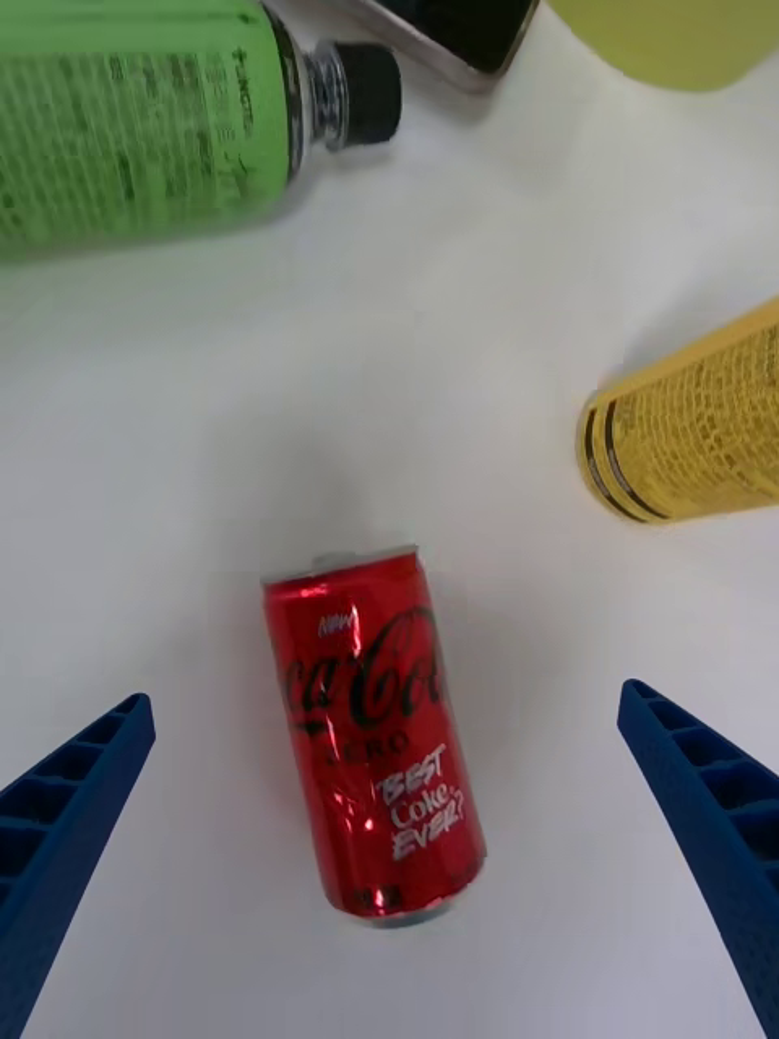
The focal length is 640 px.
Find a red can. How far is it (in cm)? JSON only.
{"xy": [378, 739], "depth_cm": 17.7}
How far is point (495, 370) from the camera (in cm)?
26.0
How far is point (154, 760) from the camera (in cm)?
20.7
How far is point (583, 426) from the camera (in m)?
0.26
